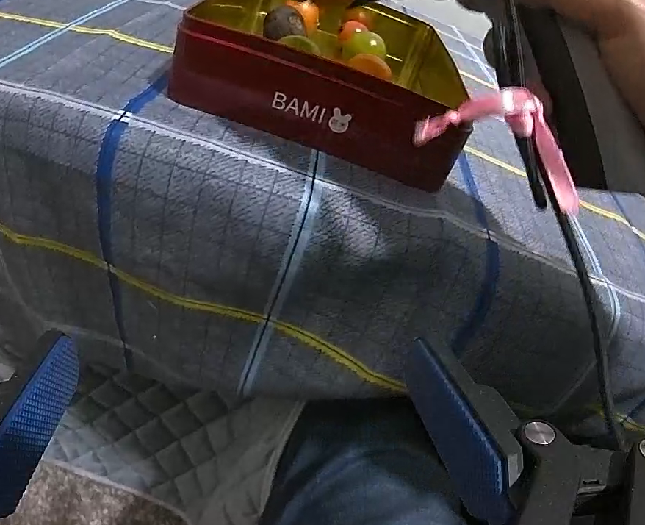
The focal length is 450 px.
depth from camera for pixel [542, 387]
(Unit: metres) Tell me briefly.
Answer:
About 0.264 metres from the camera.
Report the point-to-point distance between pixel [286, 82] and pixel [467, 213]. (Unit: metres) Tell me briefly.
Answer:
Best guess: 0.129 metres.
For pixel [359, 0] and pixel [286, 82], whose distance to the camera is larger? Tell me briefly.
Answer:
Pixel [359, 0].
